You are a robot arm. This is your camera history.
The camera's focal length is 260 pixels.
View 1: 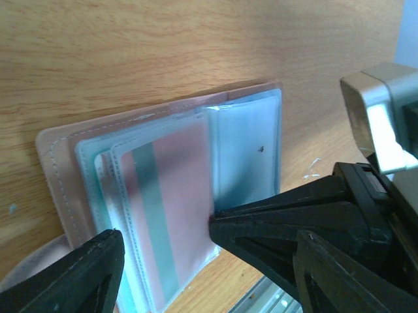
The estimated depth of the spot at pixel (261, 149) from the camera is 18 centimetres.
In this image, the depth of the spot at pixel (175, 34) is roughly 12 centimetres.
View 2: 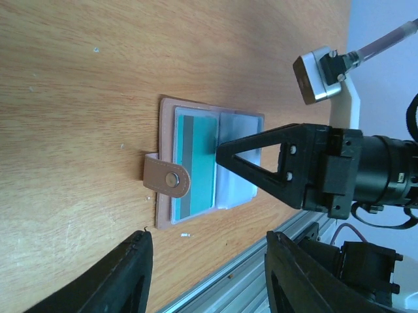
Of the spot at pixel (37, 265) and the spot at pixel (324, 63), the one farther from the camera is the spot at pixel (324, 63).
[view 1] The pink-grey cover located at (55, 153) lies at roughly 9 centimetres from the camera.
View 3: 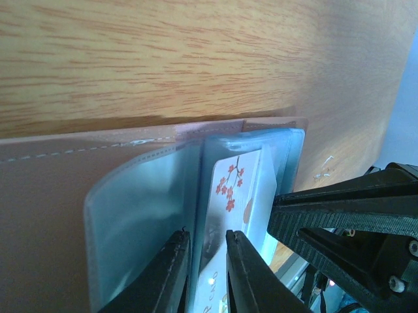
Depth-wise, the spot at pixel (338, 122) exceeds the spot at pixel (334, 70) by 4 centimetres.
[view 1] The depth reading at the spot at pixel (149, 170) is 11 centimetres.
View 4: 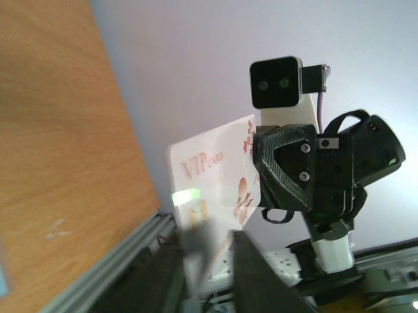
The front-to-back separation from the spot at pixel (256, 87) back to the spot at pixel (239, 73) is 48 centimetres.
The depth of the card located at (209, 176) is 9 centimetres.
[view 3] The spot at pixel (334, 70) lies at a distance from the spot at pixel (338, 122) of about 6 centimetres.
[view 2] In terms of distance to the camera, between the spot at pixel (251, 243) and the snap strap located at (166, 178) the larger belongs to the spot at pixel (251, 243).
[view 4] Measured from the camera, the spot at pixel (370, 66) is 65 centimetres away.
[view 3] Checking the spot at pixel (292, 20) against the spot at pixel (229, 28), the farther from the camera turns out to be the spot at pixel (292, 20).
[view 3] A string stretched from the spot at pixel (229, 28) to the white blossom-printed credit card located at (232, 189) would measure 6 centimetres.
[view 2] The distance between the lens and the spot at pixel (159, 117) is 19 centimetres.
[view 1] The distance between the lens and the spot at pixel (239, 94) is 16 centimetres.
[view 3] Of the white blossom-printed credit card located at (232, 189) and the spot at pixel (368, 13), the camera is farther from the spot at pixel (368, 13).
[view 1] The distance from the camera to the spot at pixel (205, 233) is 15 centimetres.
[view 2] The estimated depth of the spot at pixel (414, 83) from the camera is 58 centimetres.
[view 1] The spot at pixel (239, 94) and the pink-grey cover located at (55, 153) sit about 11 centimetres from each other.
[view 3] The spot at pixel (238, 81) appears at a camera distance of 11 centimetres.
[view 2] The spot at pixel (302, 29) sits 39 centimetres from the camera.
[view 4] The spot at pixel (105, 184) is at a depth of 51 centimetres.
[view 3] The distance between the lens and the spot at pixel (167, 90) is 8 centimetres.
